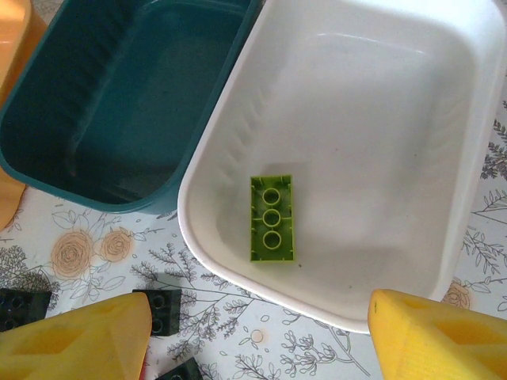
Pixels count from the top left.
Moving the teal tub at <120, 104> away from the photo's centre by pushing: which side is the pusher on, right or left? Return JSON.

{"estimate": "right"}

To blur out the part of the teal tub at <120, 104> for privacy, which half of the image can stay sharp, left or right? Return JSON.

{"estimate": "right"}

